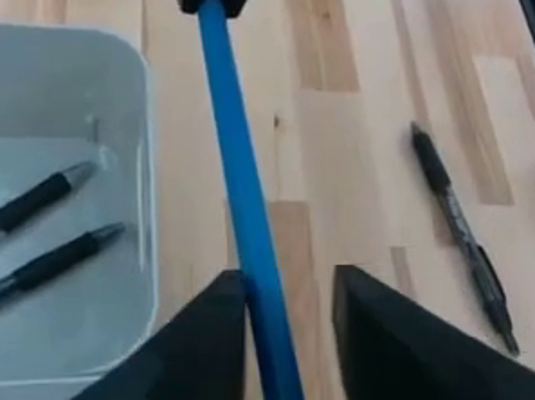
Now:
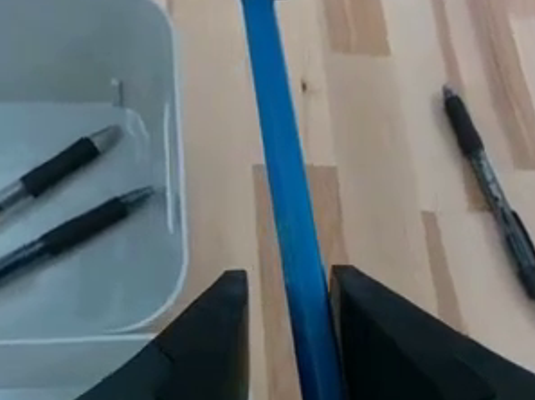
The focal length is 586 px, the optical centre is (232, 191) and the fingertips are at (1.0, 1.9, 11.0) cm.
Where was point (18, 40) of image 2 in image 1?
out of view
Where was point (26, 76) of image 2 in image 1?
out of view
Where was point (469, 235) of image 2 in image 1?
[437, 269]
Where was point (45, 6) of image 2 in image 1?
[22, 46]
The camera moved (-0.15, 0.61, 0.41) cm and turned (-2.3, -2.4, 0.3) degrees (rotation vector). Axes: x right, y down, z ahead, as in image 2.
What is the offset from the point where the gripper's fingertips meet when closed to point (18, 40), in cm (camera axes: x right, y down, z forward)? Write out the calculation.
In image 1: out of view, so can't triangulate
Depth by eye ~ 25.8 cm
Right of the camera = (x - centre x) * depth / focal length = (18 - 232) * 25.8 / 586 = -9.4 cm
Down from the camera = (y - centre y) * depth / focal length = (40 - 191) * 25.8 / 586 = -6.6 cm
Offset = (right, down, depth) - fingertips = (-9.4, -6.6, 25.8) - (1.0, 1.9, 11.0) = (-10.4, -8.5, 14.8) cm
Between the fingers? no
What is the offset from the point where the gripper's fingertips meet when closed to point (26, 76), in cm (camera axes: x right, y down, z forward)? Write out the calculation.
In image 1: out of view, so can't triangulate
Depth by eye ~ 28.1 cm
Right of the camera = (x - centre x) * depth / focal length = (26 - 232) * 28.1 / 586 = -9.9 cm
Down from the camera = (y - centre y) * depth / focal length = (76 - 191) * 28.1 / 586 = -5.5 cm
Offset = (right, down, depth) - fingertips = (-9.9, -5.5, 28.1) - (1.0, 1.9, 11.0) = (-10.9, -7.4, 17.1) cm
Between the fingers? no
